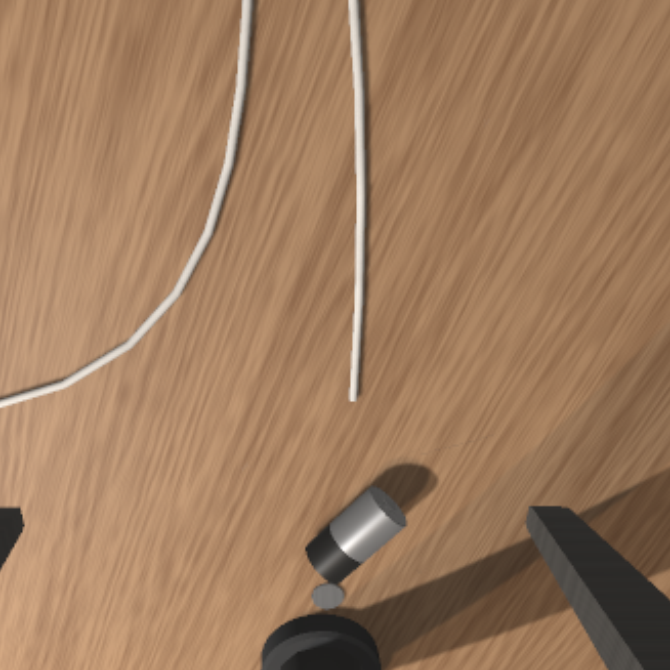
does the coin @ (326, 595) sit further than 80 cm away from the lens
no

Find the depth of the battery @ (355, 535). In centimeters, please. A rough figure will do.
37

Ranking pixel (261, 625) and pixel (449, 5) by distance from the camera, which comes out farther?
pixel (261, 625)

How far do you reckon the battery @ (355, 535) is from the coin @ (326, 595)? In centimeters, please. A rough figure will do.
8

Check which of pixel (587, 429) and pixel (308, 248) is farther from the camera.
pixel (587, 429)

Can you tell how far pixel (246, 552) is from the camera? In centimeters, please. A rough figure will do.
40

How far off is pixel (111, 546) from whoever took this picture? In centimeters, please. A rough figure will do.
39

